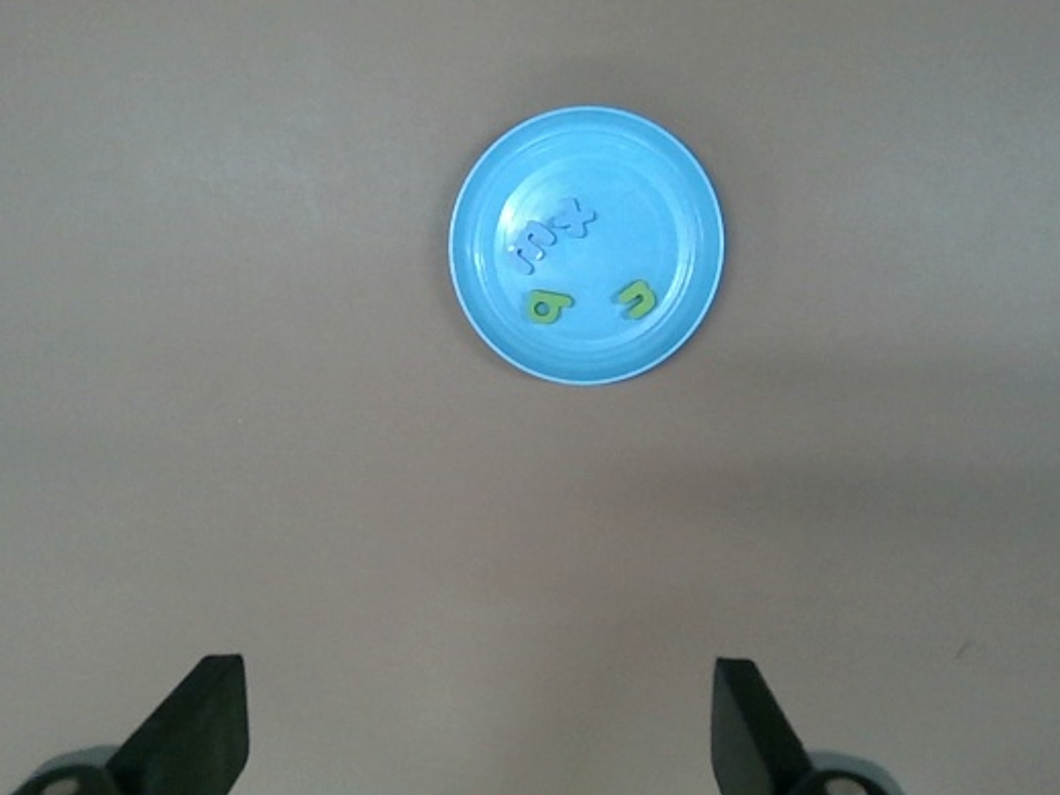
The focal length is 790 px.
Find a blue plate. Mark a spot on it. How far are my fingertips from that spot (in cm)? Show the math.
Where the fingertips would meet: pixel (478, 703), depth ≈ 16.4 cm
Blue plate: pixel (673, 190), depth ≈ 57.7 cm
Ahead = object depth − fingertip depth = 57.7 − 16.4 = 41.3 cm
Right of the fingertips ≈ 11.7 cm
Down from the fingertips ≈ -21.9 cm
Straight-line distance = √(ahead² + right² + down²) = √(41.3² + 11.7² + (-21.9)²) = 48.2 cm
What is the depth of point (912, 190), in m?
0.58
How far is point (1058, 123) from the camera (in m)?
0.57
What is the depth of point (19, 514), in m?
0.66
